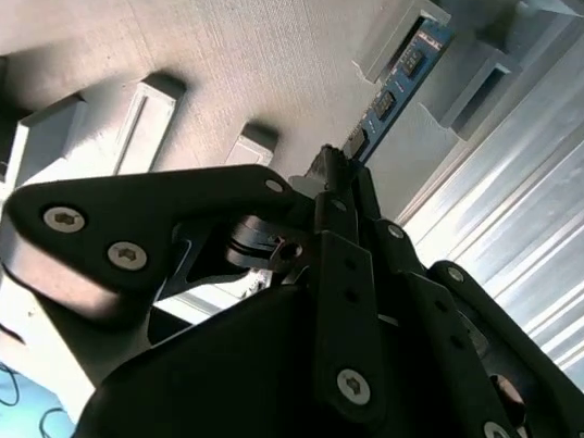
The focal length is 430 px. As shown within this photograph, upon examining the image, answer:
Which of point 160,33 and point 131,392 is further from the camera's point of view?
point 160,33

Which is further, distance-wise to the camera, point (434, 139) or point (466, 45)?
point (434, 139)

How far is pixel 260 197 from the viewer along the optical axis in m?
0.110

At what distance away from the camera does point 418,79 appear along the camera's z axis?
0.143 metres

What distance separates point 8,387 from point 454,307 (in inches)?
68.96

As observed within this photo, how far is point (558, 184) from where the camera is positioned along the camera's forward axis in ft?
0.695

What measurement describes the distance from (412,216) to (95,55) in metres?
0.170

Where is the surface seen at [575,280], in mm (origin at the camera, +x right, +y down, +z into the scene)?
(165, 36, 243)

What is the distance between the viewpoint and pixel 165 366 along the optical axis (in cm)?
6.5

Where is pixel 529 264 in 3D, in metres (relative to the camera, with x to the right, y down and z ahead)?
(0.135, 0.026, 0.239)

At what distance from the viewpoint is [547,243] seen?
231mm

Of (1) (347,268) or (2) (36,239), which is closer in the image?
(2) (36,239)

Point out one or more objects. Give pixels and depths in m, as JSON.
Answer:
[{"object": "ram", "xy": [404, 88], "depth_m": 0.147}]

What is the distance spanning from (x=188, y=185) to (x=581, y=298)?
25.2cm

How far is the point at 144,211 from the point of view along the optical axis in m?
0.088

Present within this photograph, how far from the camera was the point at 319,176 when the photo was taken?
0.149 meters

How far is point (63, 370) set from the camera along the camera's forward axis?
0.243 feet

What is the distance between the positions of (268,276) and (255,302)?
0.096ft
